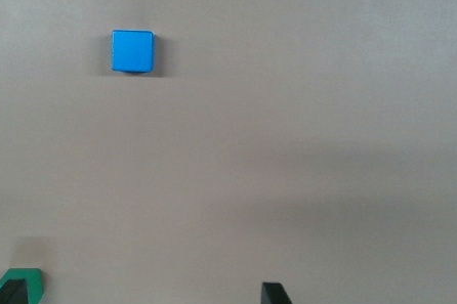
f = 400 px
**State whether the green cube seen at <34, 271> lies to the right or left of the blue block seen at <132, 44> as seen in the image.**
Left

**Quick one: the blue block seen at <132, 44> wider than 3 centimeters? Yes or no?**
Yes

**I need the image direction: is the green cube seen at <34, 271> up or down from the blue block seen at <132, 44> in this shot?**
Down

